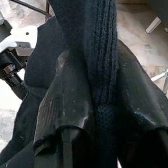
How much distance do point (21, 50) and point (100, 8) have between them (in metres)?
0.24

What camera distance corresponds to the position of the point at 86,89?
0.195 feet

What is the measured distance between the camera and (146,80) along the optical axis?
0.06 metres

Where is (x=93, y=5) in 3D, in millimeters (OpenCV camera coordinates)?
(3, -25, 62)

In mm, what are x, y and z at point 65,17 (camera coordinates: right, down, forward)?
(-9, -33, 95)

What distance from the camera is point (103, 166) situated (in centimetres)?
6.4

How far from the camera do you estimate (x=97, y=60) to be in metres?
0.06

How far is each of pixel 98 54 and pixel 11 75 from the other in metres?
0.26

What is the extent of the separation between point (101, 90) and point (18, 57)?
0.27 metres

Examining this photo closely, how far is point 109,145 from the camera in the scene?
64 mm

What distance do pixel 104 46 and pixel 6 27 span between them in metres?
0.28

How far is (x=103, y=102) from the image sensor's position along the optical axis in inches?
2.46

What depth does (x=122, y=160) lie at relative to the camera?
64 millimetres

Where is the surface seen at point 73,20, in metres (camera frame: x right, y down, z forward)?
(-0.005, -0.029, 0.088)

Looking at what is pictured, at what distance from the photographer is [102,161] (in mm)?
64

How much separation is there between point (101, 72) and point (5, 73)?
0.861 ft

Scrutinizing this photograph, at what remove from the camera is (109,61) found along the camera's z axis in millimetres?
61
